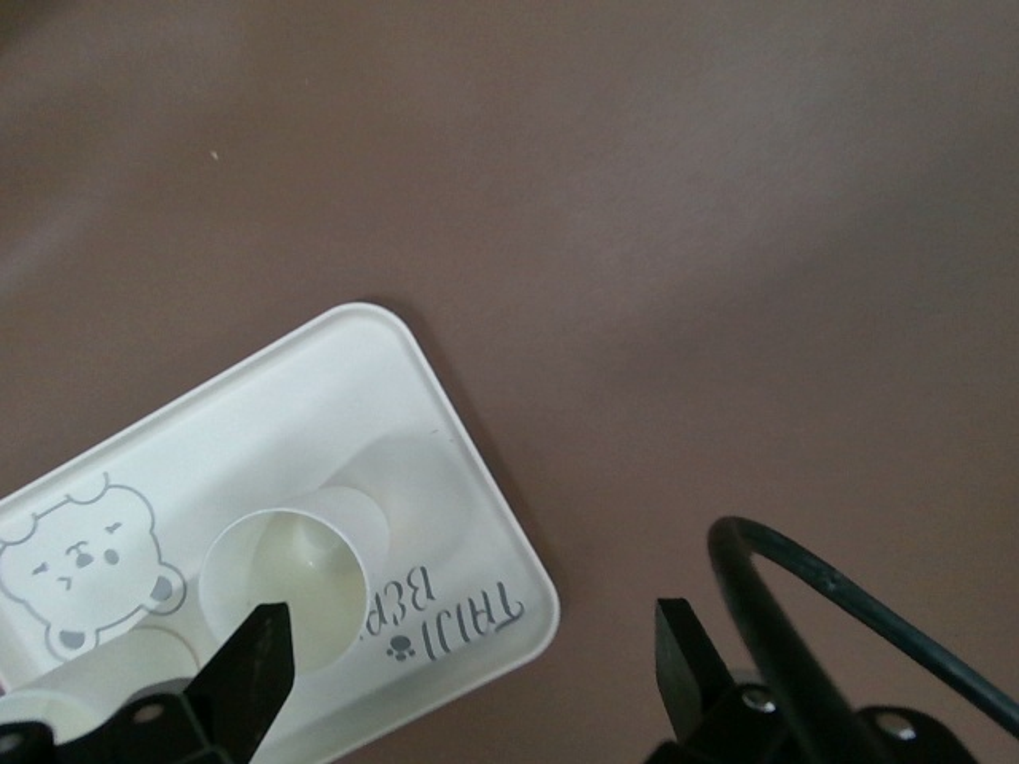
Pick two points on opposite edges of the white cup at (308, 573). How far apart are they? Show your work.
Actual span ≈ 8.8 cm
Edge pixels: (219, 537), (368, 597)
Span in the image = √((368 − 219)² + (597 − 537)²) = 161 px
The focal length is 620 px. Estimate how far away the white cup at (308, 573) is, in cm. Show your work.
Distance = focal length × actual span / span in the image = 620 × 8.8 / 161 = 33.9 cm
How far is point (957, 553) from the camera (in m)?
0.337
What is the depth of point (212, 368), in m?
0.348
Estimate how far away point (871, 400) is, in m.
0.333
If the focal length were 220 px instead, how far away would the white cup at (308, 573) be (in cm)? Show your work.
Distance = focal length × actual span / span in the image = 220 × 8.8 / 161 = 12.0 cm
